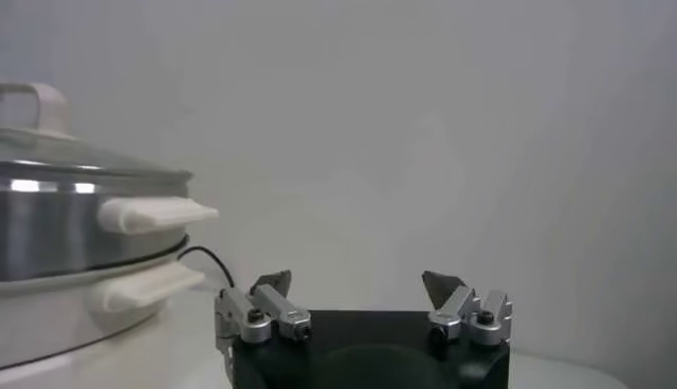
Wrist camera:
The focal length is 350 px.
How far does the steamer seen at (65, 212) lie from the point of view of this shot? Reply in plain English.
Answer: Around 22.0 cm.
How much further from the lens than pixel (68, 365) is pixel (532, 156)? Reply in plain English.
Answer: Something like 26.4 cm.
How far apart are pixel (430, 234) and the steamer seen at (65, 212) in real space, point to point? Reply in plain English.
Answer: Just about 45.5 cm.
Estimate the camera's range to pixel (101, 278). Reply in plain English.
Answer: The depth is 24.2 cm.
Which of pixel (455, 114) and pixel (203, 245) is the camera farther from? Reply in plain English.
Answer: Pixel (203, 245), I'd say.
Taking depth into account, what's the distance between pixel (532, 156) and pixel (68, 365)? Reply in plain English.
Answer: Just about 56.7 cm.
